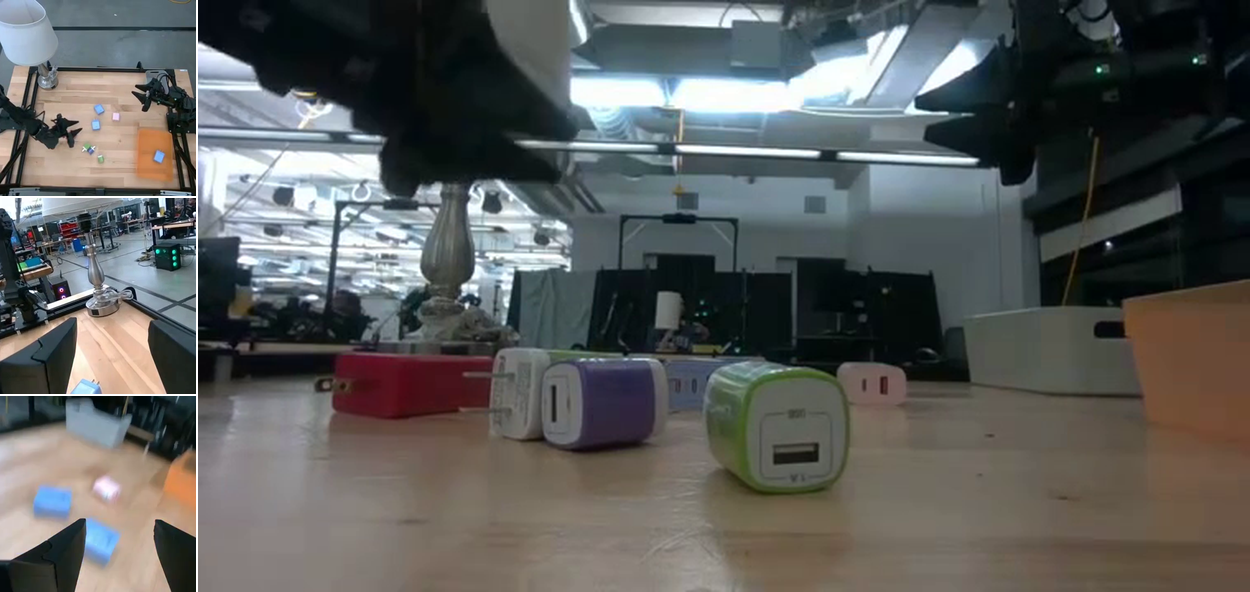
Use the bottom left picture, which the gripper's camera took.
The straight-line distance between the gripper tips and the blue cubes @ (x=101, y=540) is 5.7 inches.
